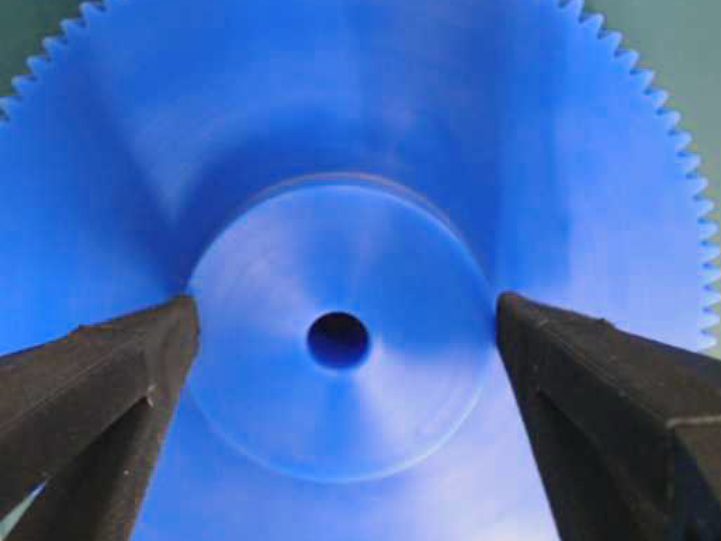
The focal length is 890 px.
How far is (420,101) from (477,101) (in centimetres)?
1.1

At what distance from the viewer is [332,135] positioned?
0.557ft

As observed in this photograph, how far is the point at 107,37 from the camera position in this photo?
164mm

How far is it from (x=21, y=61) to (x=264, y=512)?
4.08 inches

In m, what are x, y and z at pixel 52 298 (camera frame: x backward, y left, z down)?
(-0.182, 0.063, 0.006)

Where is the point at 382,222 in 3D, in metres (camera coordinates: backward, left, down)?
(-0.165, -0.004, -0.009)

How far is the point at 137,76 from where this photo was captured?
0.166m

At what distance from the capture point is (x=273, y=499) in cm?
18.9

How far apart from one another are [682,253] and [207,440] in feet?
0.344

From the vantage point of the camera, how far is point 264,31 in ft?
0.538

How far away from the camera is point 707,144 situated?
0.179m

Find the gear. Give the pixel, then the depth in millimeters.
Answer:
(340, 219), 164 millimeters

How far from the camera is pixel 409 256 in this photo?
0.166 m

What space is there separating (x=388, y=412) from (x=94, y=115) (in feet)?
0.260

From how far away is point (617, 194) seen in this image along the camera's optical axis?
0.175m
